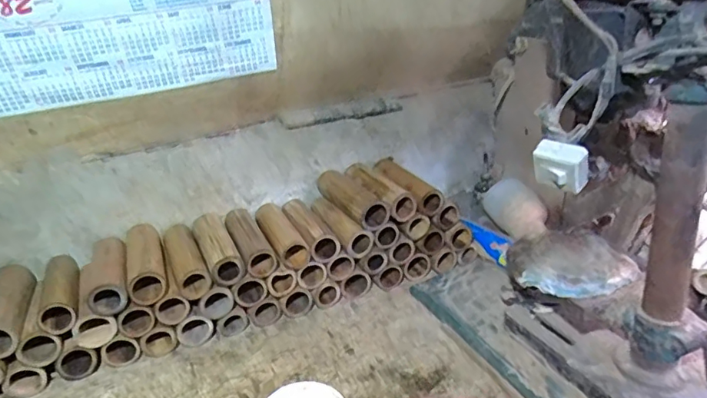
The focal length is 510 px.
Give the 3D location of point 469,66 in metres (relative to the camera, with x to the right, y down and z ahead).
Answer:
(0.245, -0.279, 1.076)

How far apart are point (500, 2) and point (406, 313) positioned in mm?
601

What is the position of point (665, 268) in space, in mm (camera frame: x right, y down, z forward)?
(371, 83, 609)

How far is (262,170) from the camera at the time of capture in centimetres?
97.0

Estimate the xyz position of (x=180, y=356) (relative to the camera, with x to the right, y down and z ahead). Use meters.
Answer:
(-0.277, 0.252, 0.821)

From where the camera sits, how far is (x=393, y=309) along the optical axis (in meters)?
0.917

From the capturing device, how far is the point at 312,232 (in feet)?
2.871

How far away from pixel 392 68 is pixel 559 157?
576 mm

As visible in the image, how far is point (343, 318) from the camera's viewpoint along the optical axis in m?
0.899

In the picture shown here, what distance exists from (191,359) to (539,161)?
1.987 feet

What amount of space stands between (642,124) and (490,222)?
370 mm

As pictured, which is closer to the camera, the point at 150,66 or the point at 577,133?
the point at 577,133

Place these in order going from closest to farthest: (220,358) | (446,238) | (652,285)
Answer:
1. (652,285)
2. (220,358)
3. (446,238)

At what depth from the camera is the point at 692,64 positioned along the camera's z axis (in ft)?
1.611

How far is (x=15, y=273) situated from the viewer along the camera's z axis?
826mm

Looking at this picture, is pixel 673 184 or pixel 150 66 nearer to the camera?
pixel 673 184

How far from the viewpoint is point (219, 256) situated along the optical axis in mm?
814

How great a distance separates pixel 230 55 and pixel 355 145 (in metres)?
0.310

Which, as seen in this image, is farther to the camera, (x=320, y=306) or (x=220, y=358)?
(x=320, y=306)

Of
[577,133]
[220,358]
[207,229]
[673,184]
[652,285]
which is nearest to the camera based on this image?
[577,133]

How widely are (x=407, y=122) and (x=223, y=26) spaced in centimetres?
42.3

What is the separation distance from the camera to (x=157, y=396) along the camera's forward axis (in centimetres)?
74.5

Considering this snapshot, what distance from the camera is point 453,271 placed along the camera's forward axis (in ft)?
3.290
